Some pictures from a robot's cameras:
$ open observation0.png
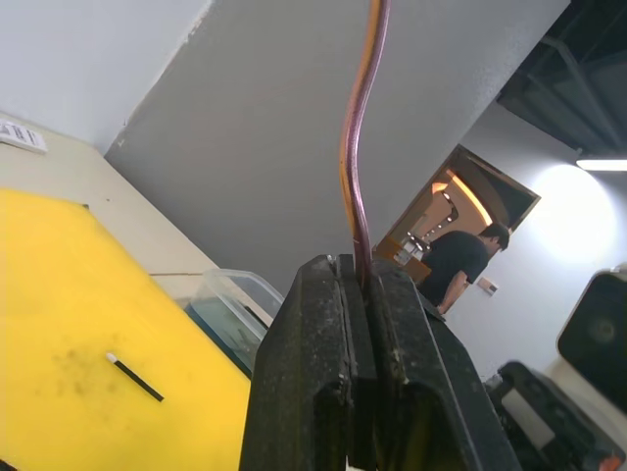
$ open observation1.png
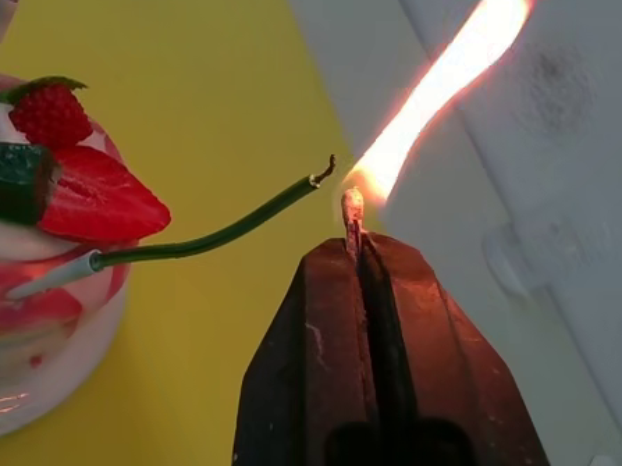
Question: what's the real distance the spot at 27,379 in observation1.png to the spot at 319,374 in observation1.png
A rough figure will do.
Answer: 15 centimetres

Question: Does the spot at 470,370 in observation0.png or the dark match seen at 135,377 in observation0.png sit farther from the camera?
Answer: the dark match seen at 135,377 in observation0.png

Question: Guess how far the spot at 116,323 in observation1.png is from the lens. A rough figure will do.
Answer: 21 centimetres

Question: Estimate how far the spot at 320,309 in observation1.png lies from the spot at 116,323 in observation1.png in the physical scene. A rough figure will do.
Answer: 16 centimetres

